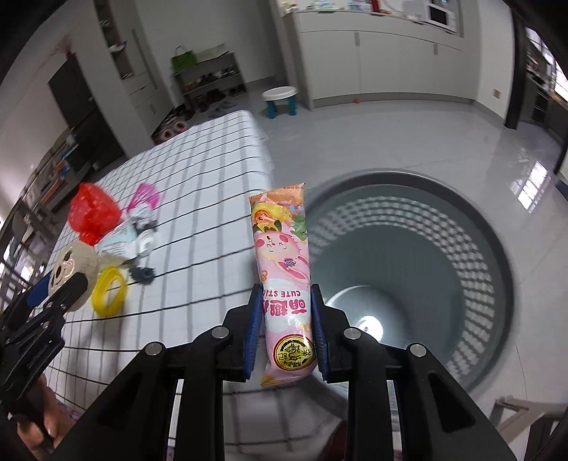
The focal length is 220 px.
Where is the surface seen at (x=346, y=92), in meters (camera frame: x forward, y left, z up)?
(1.352, -0.474, 1.167)

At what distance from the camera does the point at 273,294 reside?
0.108 meters

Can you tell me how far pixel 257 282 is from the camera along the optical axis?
0.203 meters

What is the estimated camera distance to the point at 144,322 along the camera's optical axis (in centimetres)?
20.1

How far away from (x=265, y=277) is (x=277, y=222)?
0.037 m

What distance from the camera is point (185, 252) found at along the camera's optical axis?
248 mm

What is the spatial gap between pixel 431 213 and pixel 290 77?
6.566 ft

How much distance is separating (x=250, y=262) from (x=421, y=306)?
0.983ft

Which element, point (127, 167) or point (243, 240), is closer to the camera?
point (243, 240)

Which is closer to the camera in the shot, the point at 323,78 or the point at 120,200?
the point at 120,200

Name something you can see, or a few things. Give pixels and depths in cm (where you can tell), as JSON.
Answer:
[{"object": "gray basket", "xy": [496, 255]}, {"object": "pink snack packet", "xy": [284, 281], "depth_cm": 11.2}]

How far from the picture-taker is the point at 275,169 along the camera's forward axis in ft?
3.508

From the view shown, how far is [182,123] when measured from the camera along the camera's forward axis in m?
1.805

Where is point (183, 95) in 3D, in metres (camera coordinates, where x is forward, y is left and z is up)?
(2.053, 1.269, 1.829)

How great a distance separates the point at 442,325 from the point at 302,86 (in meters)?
1.769

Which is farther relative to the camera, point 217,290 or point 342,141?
point 342,141

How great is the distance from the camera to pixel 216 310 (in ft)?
0.641

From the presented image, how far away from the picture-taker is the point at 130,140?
5.138 ft
